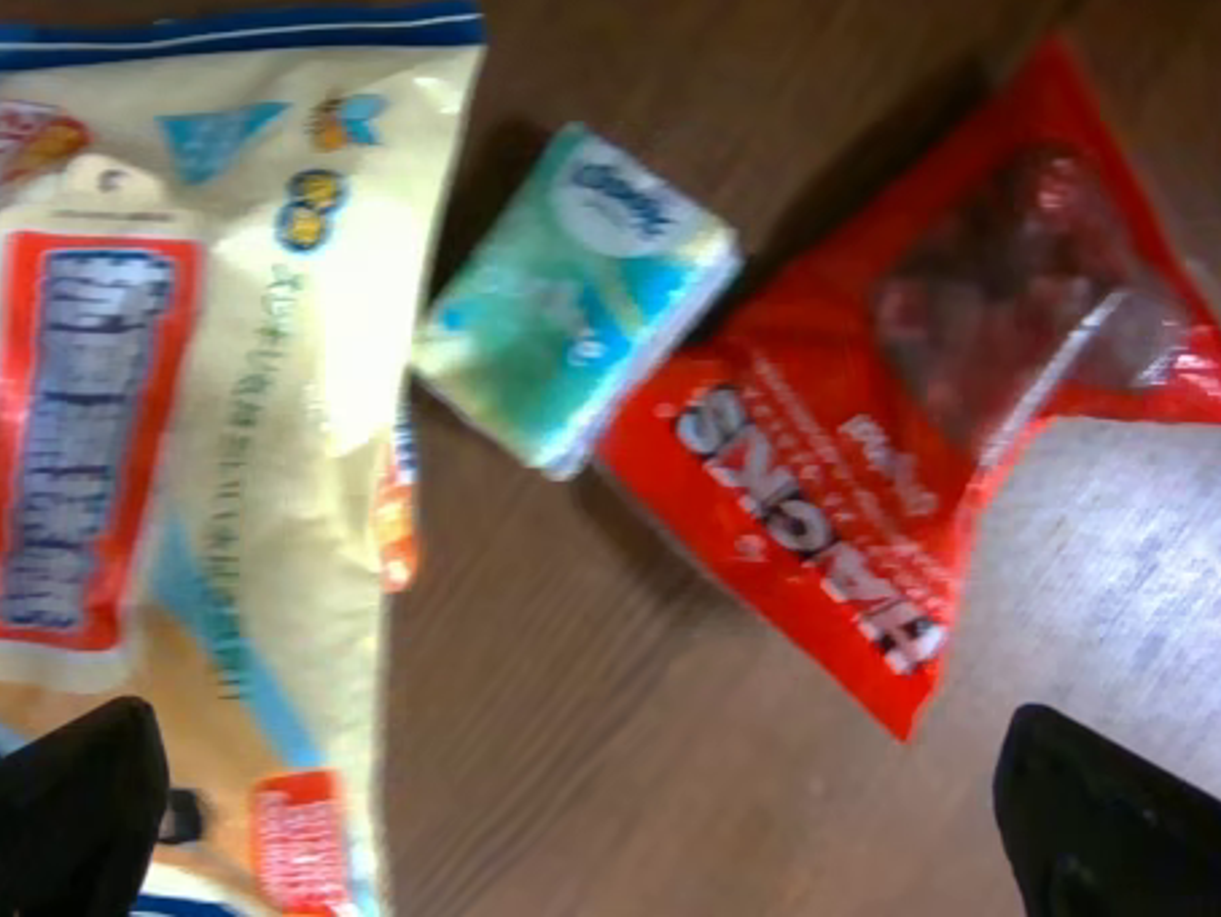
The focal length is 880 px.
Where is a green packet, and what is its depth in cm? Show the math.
Position in the image: (603, 262)
Edge pixels: (483, 430), (662, 181)
Apparent span = √((662 − 483)² + (430 − 181)²) = 307 px
Real span ≈ 7.5 cm
Distance from the camera = focal length × real span ÷ apparent span = 880 × 7.5 ÷ 307 = 21.5 cm
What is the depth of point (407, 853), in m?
0.26
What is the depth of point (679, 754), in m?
0.26
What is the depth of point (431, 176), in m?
0.20
